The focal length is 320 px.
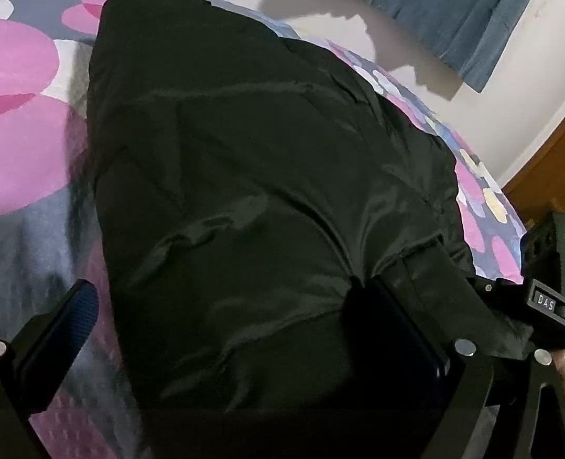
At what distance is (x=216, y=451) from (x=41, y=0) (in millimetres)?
439

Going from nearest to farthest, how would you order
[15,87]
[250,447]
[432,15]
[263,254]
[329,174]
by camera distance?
[250,447]
[263,254]
[329,174]
[15,87]
[432,15]

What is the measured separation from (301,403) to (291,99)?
0.13m

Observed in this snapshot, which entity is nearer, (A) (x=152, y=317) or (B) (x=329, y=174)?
(A) (x=152, y=317)

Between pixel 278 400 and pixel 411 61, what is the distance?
111.7 cm

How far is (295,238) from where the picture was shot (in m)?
0.11

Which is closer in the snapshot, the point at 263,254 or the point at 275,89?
the point at 263,254

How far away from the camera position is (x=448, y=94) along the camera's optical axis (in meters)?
1.10

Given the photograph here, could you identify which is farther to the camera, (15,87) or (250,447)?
(15,87)

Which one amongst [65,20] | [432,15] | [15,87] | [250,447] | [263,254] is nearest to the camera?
[250,447]

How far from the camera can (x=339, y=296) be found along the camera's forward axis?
108 mm

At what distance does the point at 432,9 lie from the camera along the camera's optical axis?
2.192ft

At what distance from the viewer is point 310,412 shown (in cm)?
8.6

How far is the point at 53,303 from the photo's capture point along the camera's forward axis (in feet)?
0.36

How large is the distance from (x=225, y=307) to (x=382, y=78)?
772 millimetres

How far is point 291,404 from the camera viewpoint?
0.09 meters

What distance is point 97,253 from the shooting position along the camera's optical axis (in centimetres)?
13.5

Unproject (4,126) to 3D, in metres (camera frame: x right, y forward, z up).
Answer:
(-0.166, 0.134, 0.059)

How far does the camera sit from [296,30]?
558 mm

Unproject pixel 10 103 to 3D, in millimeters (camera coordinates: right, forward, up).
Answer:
(-176, 143, 79)

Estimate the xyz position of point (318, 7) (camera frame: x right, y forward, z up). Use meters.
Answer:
(0.115, 0.684, 0.558)

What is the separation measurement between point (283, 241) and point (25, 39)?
0.956 ft

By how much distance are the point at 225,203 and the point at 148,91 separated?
0.06 meters
